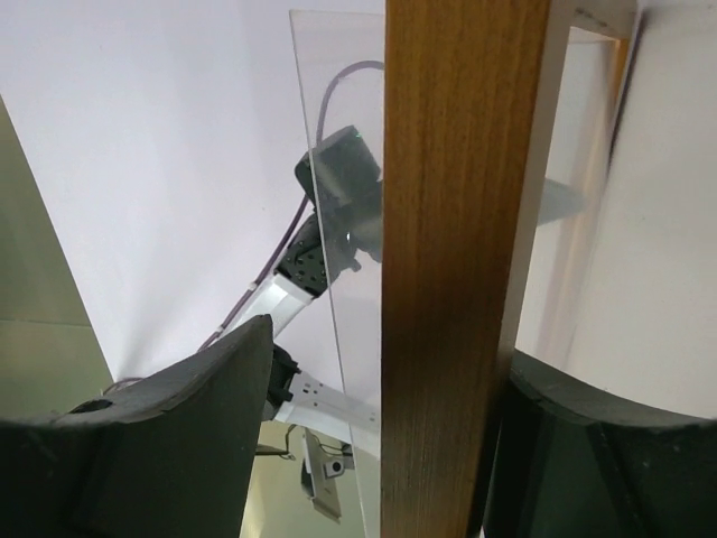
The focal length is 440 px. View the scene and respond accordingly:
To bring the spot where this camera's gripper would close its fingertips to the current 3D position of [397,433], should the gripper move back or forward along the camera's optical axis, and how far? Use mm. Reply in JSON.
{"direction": "back", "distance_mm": 55}

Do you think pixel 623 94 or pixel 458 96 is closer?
pixel 458 96

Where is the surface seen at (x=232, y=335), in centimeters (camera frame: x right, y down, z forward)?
(-3.3, 1.8, 11.5)

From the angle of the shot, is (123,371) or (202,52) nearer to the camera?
(202,52)

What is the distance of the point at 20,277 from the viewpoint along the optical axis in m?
1.67

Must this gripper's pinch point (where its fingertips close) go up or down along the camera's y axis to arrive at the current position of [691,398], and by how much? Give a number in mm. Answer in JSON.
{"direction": "down", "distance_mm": 46}

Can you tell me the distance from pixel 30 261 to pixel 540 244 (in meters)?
1.86

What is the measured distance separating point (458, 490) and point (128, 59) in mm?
892

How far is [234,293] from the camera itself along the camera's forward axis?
0.96 metres

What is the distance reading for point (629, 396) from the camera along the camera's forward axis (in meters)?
0.27

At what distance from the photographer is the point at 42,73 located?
31.60 inches

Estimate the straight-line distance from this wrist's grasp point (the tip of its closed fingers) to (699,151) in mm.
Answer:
199

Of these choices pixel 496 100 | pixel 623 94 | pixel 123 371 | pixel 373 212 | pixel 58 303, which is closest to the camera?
pixel 496 100

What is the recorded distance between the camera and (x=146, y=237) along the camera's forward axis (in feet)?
3.04

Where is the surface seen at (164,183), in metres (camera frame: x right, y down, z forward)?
(-0.381, -0.168, 0.862)

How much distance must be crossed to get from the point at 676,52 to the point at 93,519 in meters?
0.32

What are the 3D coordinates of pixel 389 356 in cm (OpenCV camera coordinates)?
(0.6, 1.8, 8.9)

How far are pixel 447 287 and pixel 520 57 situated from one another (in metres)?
0.04

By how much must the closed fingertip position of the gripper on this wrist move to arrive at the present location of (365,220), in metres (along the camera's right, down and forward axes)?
(0.009, -0.068, 0.319)

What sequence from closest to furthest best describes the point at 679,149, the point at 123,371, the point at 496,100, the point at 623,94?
1. the point at 496,100
2. the point at 679,149
3. the point at 623,94
4. the point at 123,371

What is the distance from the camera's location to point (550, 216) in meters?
0.35

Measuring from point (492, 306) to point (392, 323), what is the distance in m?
0.02

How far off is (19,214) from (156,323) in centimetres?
92.7

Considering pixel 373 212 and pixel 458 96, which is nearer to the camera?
pixel 458 96

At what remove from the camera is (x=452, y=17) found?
6.4 centimetres

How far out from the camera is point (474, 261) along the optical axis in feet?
0.24

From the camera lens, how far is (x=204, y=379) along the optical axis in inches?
3.47
